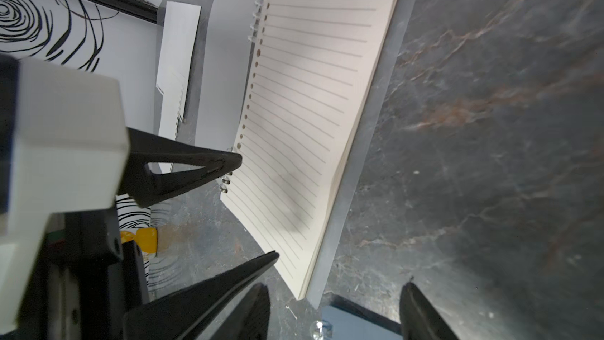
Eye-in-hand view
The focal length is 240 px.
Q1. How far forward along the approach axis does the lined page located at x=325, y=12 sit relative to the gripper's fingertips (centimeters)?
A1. 13.0 centimeters.

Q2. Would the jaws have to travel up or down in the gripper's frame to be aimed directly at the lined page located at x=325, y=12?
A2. Up.

